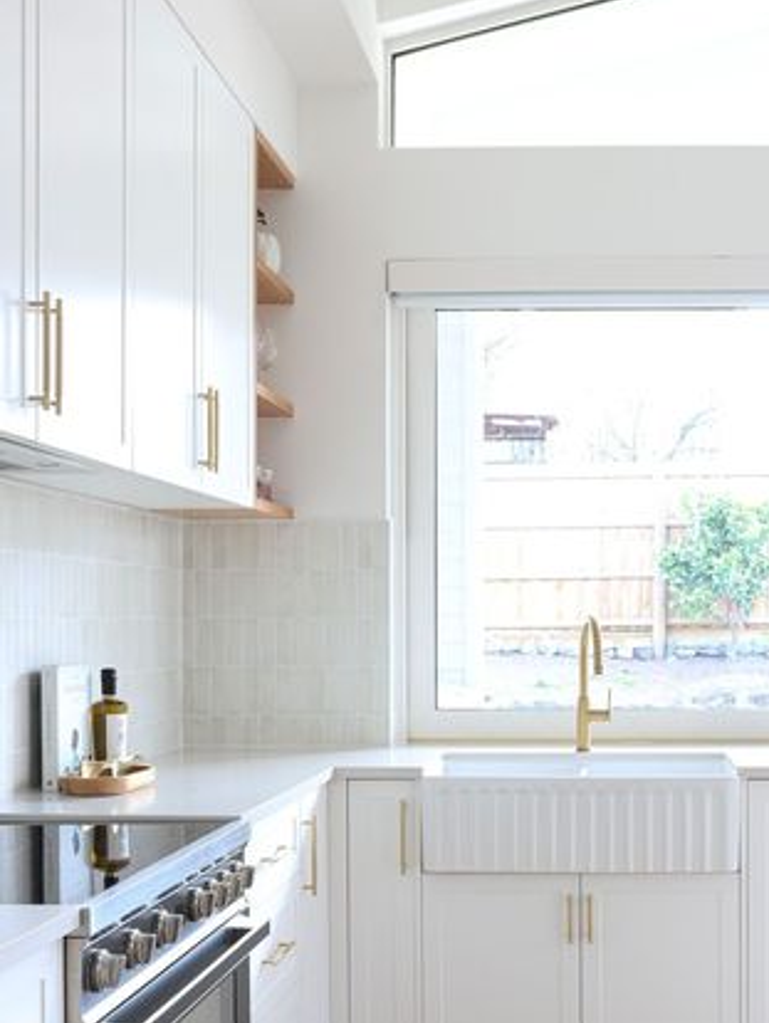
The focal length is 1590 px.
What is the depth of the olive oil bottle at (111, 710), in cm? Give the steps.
Endpoints: (111, 667), (108, 765)
Actual span ≈ 20.4 cm
Span in the image = √((111 − 108)² + (765 − 667)²) = 98 px
Depth = focal length × actual span ÷ span in the image = 1590 × 20.4 ÷ 98 = 331.0 cm
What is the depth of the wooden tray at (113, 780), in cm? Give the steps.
Endpoints: (58, 784), (155, 777)
Actual span ≈ 19.1 cm
Span in the image = √((155 − 58)² + (784 − 777)²) = 97 px
Depth = focal length × actual span ÷ span in the image = 1590 × 19.1 ÷ 97 = 313.1 cm
